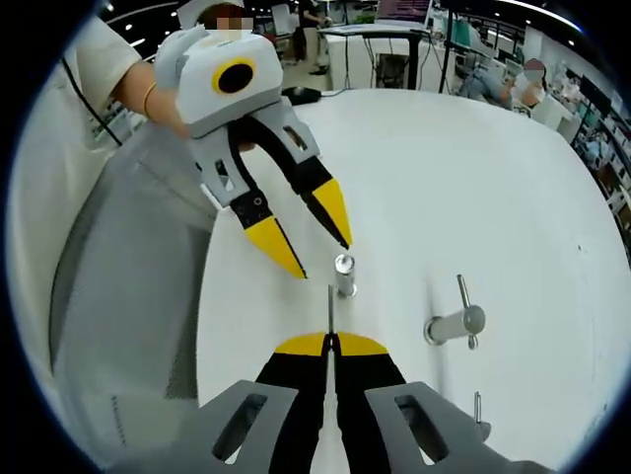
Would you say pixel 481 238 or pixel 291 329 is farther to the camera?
pixel 481 238

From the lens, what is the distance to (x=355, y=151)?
275 millimetres

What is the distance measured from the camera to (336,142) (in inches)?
11.46

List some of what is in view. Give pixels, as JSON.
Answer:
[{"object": "cotter pin", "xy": [330, 311]}]

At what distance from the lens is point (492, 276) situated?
0.547ft

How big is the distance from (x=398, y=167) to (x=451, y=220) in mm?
99

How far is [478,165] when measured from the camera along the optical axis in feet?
0.809

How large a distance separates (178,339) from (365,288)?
25.0cm

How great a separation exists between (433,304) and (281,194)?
20.8cm

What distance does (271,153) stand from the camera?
14.9 cm

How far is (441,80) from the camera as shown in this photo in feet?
3.917

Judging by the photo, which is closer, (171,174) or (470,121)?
(171,174)

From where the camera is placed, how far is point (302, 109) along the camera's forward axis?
1.214 ft

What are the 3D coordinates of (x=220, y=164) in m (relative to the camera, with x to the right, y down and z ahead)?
(-0.074, -0.053, 0.125)

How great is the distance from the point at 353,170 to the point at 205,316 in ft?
0.799

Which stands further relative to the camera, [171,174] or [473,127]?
[473,127]

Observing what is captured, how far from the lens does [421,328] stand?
6.16 inches

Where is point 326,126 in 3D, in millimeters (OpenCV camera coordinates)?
(1, -194, 318)
